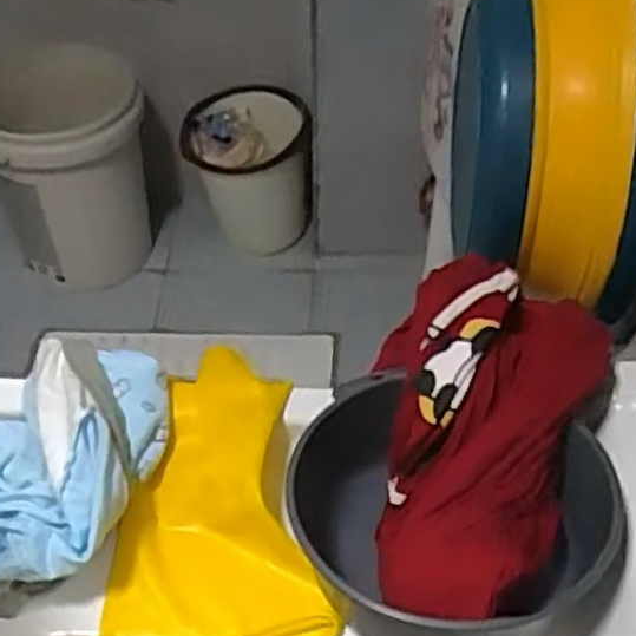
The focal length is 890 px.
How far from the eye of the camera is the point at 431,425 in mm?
463

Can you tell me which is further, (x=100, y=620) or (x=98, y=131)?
(x=98, y=131)

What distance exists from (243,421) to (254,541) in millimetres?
70

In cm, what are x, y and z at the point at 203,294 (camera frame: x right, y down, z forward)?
(-24.7, -4.6, 189.9)

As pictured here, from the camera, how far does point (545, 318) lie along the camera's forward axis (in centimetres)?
52.4

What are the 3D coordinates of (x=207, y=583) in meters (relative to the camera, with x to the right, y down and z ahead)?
(-0.063, 0.150, 0.488)

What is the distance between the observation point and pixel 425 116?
1.068m

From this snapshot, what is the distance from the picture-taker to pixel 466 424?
46.0cm

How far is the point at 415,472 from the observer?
46.5 cm

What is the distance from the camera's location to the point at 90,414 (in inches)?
19.19

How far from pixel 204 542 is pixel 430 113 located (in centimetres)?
67.1

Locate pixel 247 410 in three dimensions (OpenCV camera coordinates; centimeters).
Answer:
(-4.3, 5.6, 53.2)

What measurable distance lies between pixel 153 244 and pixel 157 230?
0.131 feet

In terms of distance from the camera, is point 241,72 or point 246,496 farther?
point 241,72

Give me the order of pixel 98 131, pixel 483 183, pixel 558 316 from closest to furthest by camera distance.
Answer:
pixel 558 316
pixel 483 183
pixel 98 131

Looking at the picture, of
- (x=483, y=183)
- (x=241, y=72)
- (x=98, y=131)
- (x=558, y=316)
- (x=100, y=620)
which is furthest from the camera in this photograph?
(x=241, y=72)

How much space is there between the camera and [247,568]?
493 mm

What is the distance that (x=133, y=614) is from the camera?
47.6cm

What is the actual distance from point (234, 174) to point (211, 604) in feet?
4.332

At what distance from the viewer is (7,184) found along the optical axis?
5.208 feet

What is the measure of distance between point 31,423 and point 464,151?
0.499 metres

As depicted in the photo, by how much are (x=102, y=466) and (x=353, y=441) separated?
15.3 cm

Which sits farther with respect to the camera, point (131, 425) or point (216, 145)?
point (216, 145)
